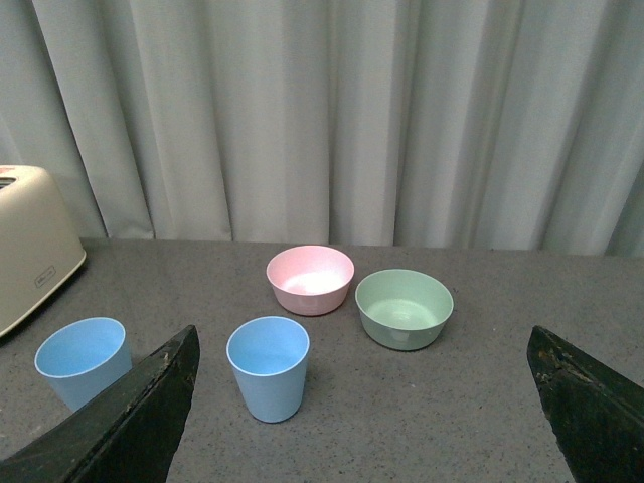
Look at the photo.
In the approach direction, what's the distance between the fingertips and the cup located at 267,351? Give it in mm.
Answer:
230 millimetres
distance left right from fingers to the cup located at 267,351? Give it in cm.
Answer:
left: 7 centimetres
